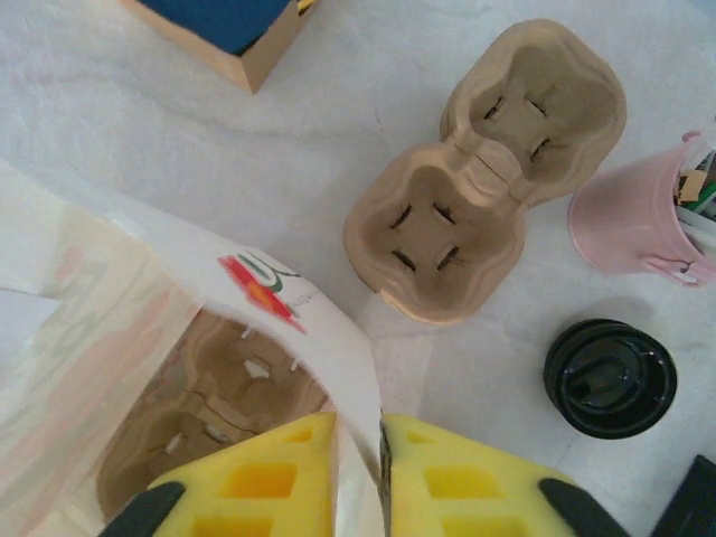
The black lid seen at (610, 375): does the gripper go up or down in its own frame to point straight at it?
down
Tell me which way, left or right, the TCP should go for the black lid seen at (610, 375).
right
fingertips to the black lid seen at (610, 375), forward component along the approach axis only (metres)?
approx. 0.209 m
